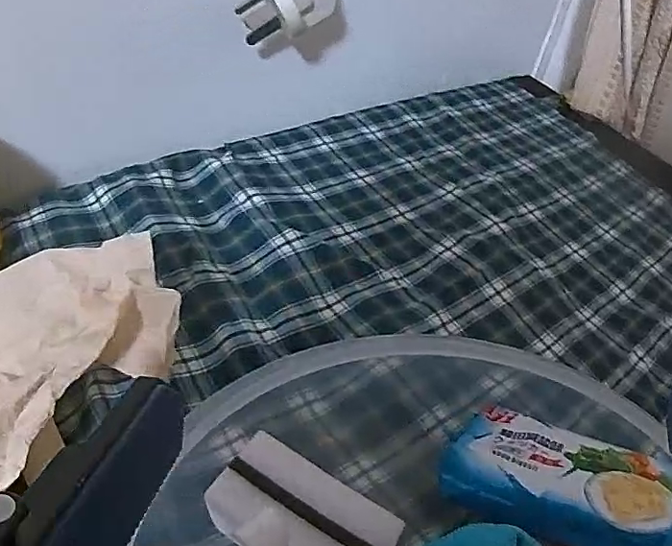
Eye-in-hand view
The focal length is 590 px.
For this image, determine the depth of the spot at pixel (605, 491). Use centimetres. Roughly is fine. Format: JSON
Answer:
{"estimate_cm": 17}
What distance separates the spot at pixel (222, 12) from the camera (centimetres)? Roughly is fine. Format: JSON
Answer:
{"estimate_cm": 29}
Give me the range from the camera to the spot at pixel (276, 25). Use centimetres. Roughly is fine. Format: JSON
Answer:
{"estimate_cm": 30}
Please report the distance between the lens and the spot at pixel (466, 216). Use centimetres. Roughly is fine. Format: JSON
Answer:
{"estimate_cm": 33}
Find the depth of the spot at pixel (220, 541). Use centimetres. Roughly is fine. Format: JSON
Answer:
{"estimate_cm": 19}
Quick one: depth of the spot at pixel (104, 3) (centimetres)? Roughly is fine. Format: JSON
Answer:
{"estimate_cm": 25}
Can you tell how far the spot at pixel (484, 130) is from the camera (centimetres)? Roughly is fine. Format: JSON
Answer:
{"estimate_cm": 41}
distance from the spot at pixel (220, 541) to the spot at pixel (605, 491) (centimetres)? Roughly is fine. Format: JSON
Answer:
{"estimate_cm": 13}
